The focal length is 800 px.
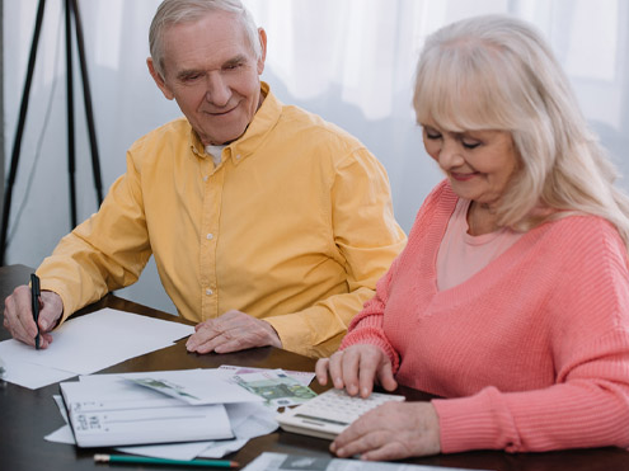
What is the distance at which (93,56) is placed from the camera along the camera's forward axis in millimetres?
3593

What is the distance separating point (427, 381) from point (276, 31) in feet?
6.42

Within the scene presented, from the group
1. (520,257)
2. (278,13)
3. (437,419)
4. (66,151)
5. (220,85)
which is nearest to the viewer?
(437,419)

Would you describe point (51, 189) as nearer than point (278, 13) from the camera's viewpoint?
No

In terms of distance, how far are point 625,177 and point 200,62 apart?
4.43ft

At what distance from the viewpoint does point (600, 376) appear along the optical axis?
1.11 m

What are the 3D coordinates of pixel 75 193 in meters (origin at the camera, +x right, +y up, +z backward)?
(-1.13, 0.20, -3.79)

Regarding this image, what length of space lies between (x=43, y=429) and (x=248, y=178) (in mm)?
897

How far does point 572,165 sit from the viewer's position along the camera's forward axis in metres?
1.28

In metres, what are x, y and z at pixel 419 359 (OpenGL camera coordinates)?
(0.18, -0.21, -1.36)

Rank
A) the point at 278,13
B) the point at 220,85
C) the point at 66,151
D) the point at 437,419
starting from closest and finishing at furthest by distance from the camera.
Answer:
the point at 437,419 → the point at 220,85 → the point at 278,13 → the point at 66,151

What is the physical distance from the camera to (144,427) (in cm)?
113

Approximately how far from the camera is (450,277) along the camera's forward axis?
1411 mm

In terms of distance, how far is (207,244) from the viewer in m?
1.92

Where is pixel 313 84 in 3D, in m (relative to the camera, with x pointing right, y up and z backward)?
(0.00, 0.56, -2.96)

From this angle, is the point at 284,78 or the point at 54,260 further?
the point at 284,78

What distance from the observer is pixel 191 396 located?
1.20m

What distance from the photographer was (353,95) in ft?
9.40

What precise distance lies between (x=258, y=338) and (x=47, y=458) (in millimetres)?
536

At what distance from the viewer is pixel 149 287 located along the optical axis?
3540 mm

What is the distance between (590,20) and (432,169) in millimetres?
697

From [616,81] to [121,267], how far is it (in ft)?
4.96

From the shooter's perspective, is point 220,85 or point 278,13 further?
point 278,13
